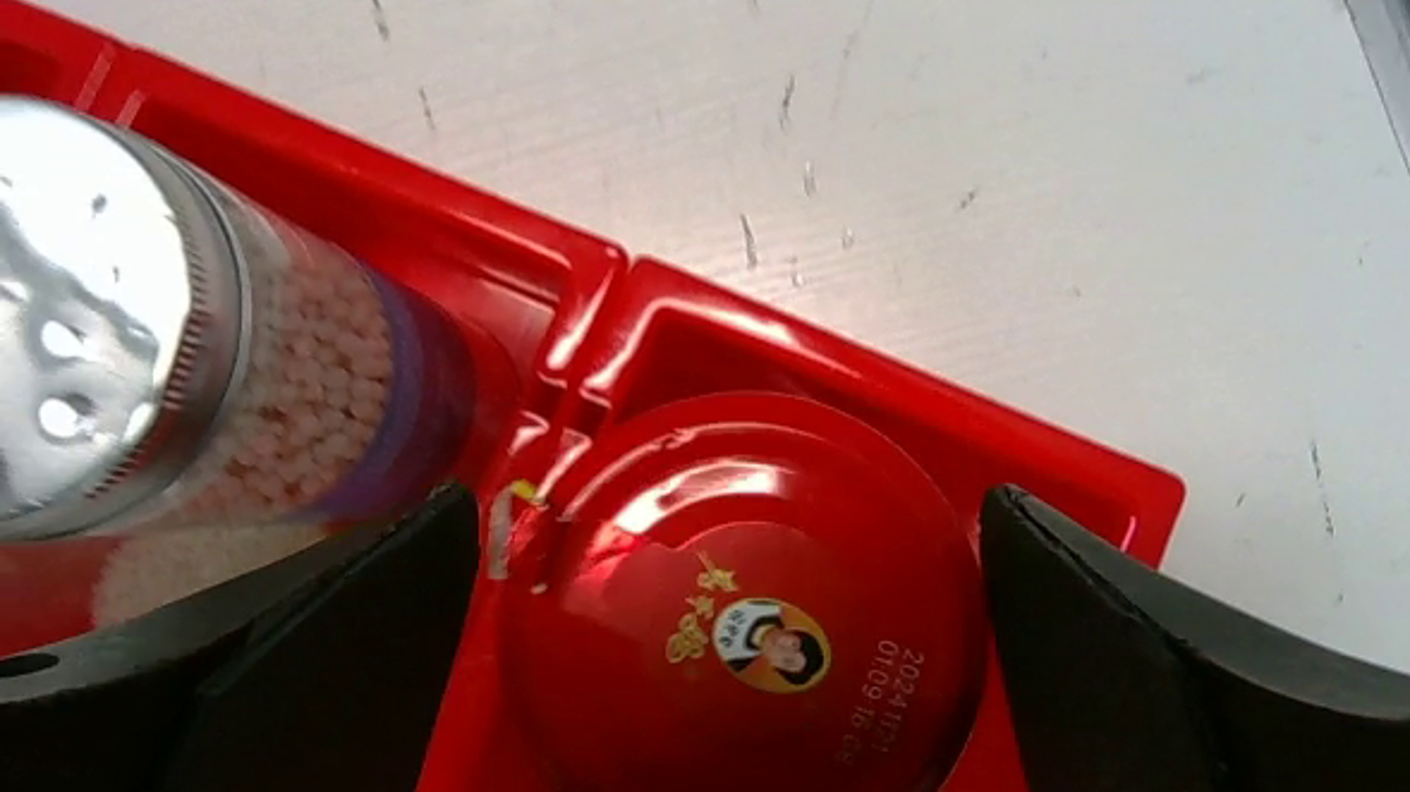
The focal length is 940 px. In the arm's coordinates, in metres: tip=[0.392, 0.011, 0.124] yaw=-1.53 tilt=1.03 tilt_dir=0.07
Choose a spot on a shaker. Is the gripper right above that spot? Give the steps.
Shaker: pixel (96, 352)
Going straight down, the gripper lands at: (727, 505)
Offset right in the picture ≈ -0.076 m
Offset up in the picture ≈ 0.017 m
Picture right, in the arm's axes = (cos(yaw), sin(yaw)) = (cos(-1.53), sin(-1.53)) = (0.041, -0.999)
Picture up, in the arm's axes = (-sin(yaw), cos(yaw)) = (0.999, 0.041)
Move = offset right × picture right + offset up × picture up = -0.076 × (0.041, -0.999) + 0.017 × (0.999, 0.041) = (0.014, 0.077) m
New position = tip + move = (0.392, 0.011) + (0.014, 0.077) = (0.406, 0.088) m
Length of the move = √(0.014² + 0.077²) = 0.078 m
Lined up (within 0.02 m)? 0.078 ≥ 0.02, so no
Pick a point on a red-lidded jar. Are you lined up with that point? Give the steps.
Red-lidded jar: pixel (743, 628)
Going straight down, the gripper lands at: (727, 505)
Offset right in the picture ≈ 0.004 m
Offset up in the picture ≈ -0.017 m
Picture right, in the arm's axes = (cos(yaw), sin(yaw)) = (cos(-1.53), sin(-1.53)) = (0.041, -0.999)
Picture up, in the arm's axes = (-sin(yaw), cos(yaw)) = (0.999, 0.041)
Move = offset right × picture right + offset up × picture up = 0.004 × (0.041, -0.999) + (-0.017) × (0.999, 0.041) = (-0.017, -0.005) m
New position = tip + move = (0.392, 0.011) + (-0.017, -0.005) = (0.375, 0.006) m
Length of the move = √((-0.017)² + (-0.005)²) = 0.018 m
Lined up (within 0.02 m)? 0.018 < 0.02, so yes
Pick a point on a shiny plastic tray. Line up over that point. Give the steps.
Shiny plastic tray: pixel (1066, 472)
Going straight down, the gripper lands at: (727, 505)
Offset right in the picture ≈ 0.063 m
Offset up in the picture ≈ 0.007 m
Picture right, in the arm's axes = (cos(yaw), sin(yaw)) = (cos(-1.53), sin(-1.53)) = (0.041, -0.999)
Picture up, in the arm's axes = (-sin(yaw), cos(yaw)) = (0.999, 0.041)
Move = offset right × picture right + offset up × picture up = 0.063 × (0.041, -0.999) + 0.007 × (0.999, 0.041) = (0.010, -0.063) m
New position = tip + move = (0.392, 0.011) + (0.010, -0.063) = (0.402, -0.052) m
Length of the move = √(0.010² + (-0.063)²) = 0.064 m
Lined up before moving (within 0.02 m)? 0.064 ≥ 0.02, so no
